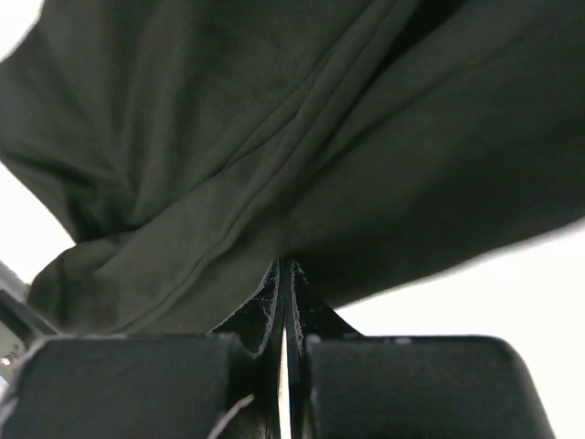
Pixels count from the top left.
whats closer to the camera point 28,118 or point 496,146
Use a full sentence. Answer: Comparing point 28,118 with point 496,146, the nearer to the camera is point 496,146.
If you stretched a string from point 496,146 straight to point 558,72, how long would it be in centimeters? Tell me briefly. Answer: Straight-line distance, point 496,146 to point 558,72: 2.3 cm.
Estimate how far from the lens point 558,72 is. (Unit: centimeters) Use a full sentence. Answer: In camera coordinates, point 558,72 has a depth of 9.3 cm.
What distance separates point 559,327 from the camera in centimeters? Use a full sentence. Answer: Relative to the camera, point 559,327 sits at a depth of 11.9 cm.
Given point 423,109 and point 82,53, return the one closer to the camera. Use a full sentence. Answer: The nearer to the camera, of point 423,109 and point 82,53, is point 423,109.
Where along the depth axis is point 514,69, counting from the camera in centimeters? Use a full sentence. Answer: The camera sees point 514,69 at a depth of 9.7 cm.
